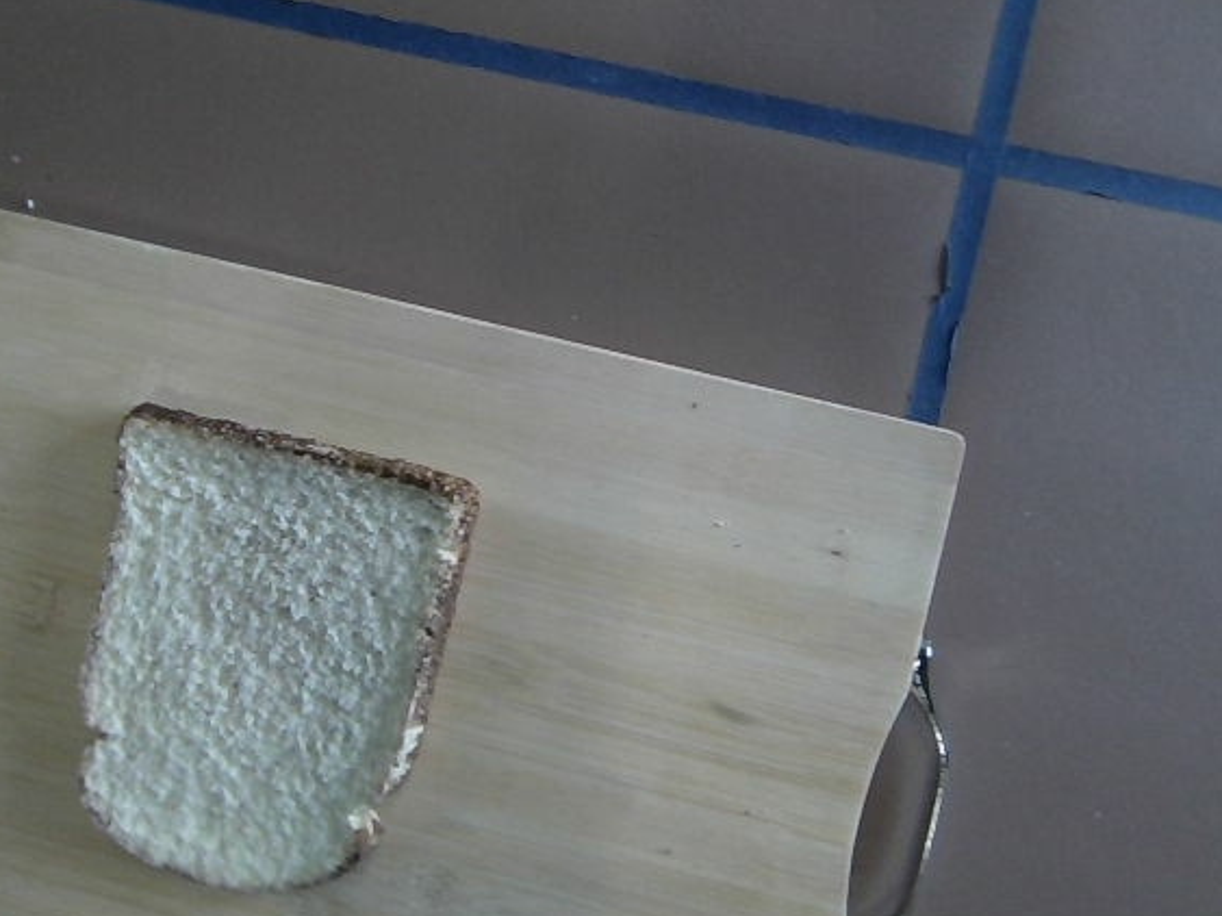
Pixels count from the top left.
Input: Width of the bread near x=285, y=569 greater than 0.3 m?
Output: nope
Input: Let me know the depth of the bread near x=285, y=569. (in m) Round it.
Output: 0.32 m
